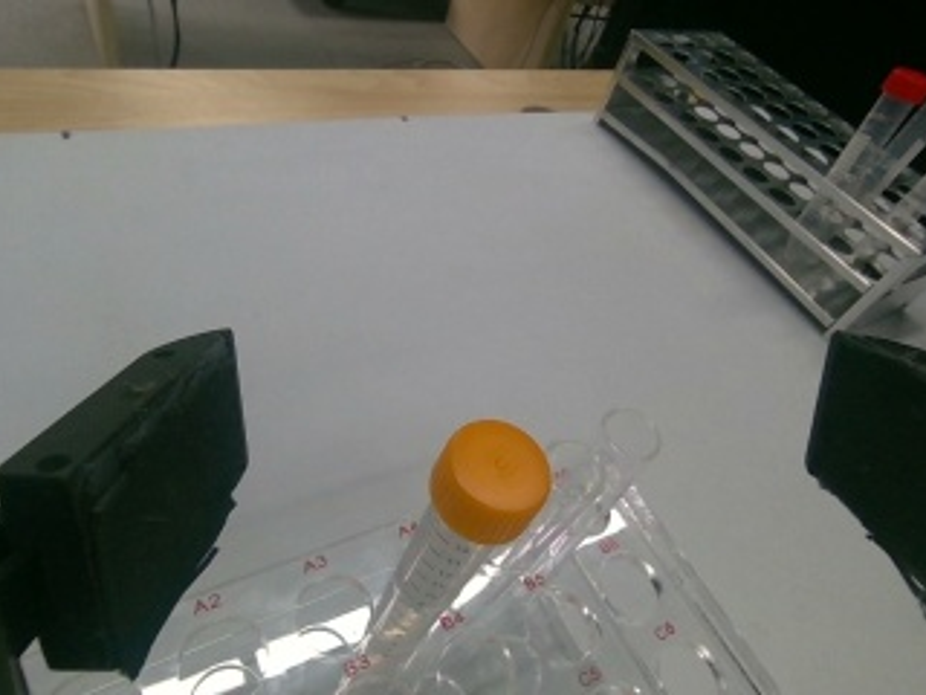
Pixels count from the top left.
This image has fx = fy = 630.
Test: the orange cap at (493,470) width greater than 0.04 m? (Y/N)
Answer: N
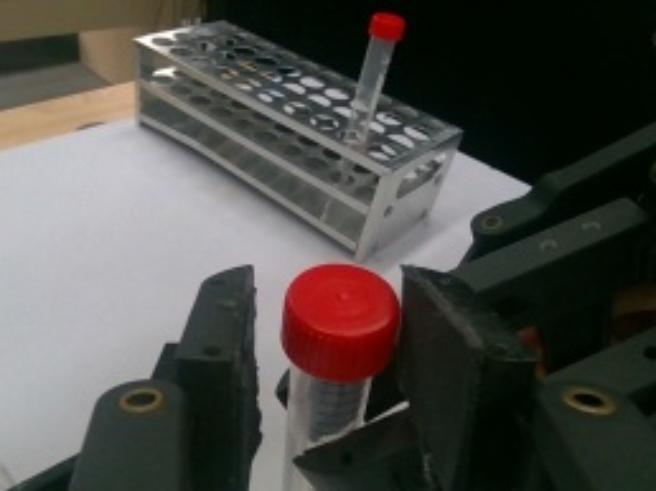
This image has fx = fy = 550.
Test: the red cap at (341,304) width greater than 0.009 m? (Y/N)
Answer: Y
